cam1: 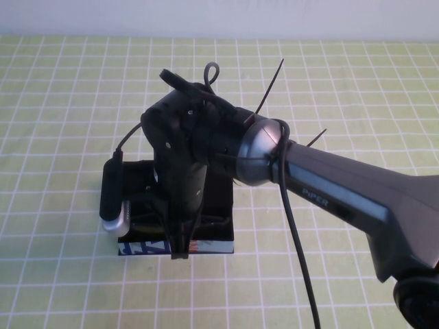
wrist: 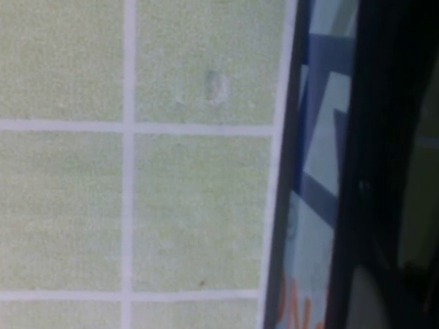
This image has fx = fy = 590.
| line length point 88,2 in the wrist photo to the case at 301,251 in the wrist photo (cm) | 8.1 |
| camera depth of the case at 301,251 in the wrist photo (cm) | 15.2 |
